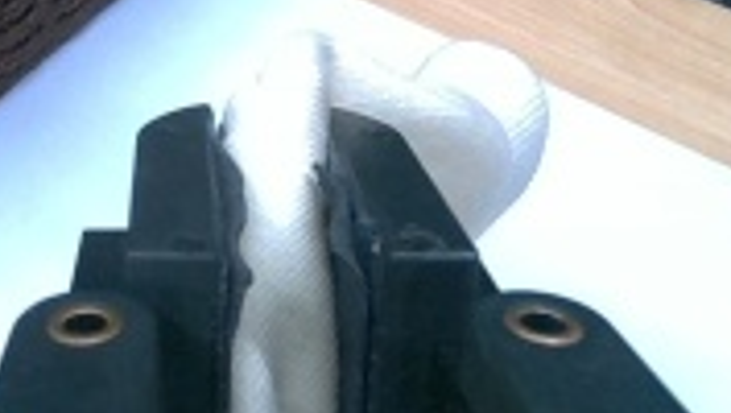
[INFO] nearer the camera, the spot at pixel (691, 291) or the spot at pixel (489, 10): The spot at pixel (691, 291).
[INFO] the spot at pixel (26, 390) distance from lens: 6 centimeters.
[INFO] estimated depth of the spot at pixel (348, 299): 9 centimeters.
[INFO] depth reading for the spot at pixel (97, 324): 7 centimeters.
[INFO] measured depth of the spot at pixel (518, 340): 7 centimeters.
